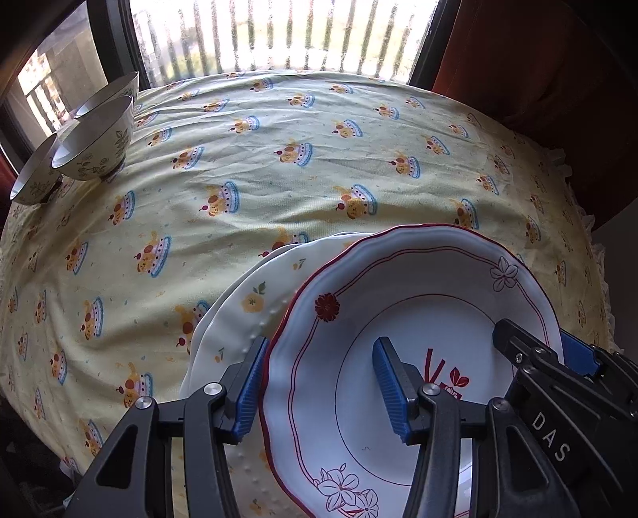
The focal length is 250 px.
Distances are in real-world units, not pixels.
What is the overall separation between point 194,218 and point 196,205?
1.4 cm

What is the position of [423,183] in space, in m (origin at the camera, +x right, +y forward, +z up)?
(0.104, 0.220, 0.096)

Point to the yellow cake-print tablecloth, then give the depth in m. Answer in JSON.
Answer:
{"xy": [319, 167], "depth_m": 0.215}

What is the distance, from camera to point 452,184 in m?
0.23

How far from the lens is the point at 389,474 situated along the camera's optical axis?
92mm

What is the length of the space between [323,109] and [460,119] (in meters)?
0.24

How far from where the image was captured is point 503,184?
24.4cm

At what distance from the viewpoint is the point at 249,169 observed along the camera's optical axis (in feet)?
0.68

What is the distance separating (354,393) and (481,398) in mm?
78

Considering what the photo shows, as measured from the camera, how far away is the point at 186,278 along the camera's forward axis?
16.6 cm

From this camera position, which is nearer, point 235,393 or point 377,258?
point 235,393

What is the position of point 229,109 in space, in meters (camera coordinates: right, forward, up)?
(-0.118, 0.245, 0.218)

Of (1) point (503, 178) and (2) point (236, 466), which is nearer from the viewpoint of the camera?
(2) point (236, 466)

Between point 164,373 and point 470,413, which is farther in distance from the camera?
point 164,373

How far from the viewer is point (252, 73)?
0.29m

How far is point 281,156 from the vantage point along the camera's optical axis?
216 mm

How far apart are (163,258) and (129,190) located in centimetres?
10.9

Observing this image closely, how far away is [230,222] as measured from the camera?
184 mm
